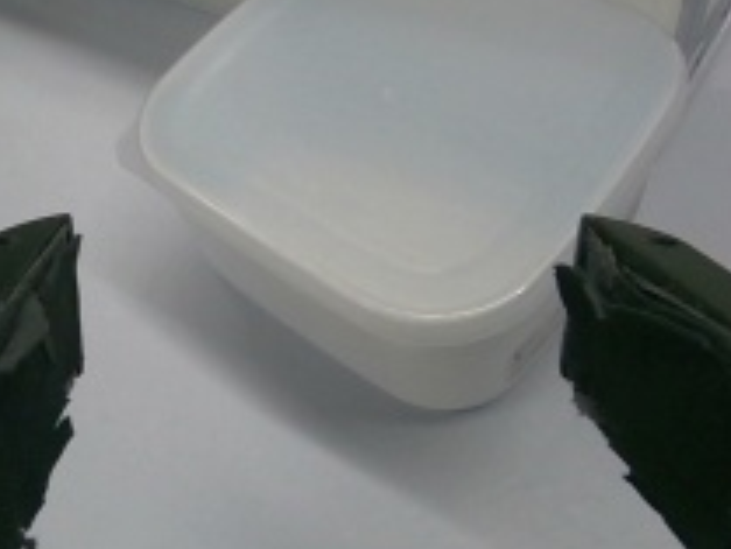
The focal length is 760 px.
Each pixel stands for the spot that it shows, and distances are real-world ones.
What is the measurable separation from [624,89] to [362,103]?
0.211 ft

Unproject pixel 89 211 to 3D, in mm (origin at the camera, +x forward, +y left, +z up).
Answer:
(281, 106, 24)

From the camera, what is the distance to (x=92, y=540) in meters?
0.22

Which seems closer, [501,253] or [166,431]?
[501,253]

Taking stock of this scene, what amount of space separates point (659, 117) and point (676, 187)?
74 mm

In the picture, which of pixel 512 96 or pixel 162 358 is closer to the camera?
pixel 512 96

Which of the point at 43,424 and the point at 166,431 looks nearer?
the point at 43,424

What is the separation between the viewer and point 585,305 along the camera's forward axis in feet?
0.32

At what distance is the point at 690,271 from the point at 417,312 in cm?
8.3

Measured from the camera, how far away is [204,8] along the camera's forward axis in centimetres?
32.8

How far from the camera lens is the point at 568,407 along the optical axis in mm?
222

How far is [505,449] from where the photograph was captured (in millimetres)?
218

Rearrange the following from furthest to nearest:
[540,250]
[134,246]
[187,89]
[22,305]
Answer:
[134,246]
[187,89]
[540,250]
[22,305]

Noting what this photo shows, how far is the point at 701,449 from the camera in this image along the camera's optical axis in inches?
3.17

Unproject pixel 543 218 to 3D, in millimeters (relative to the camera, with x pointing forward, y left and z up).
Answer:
(176, -39, 13)

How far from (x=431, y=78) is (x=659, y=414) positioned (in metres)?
0.14

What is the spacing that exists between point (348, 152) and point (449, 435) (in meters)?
0.09

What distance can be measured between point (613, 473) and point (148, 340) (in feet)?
0.47

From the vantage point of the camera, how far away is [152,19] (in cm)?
33.5

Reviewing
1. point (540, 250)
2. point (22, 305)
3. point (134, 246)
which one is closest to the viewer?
point (22, 305)

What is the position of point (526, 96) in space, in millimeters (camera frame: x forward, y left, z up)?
(197, -40, 45)

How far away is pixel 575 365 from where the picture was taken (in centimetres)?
10.1

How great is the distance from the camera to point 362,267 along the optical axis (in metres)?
0.17
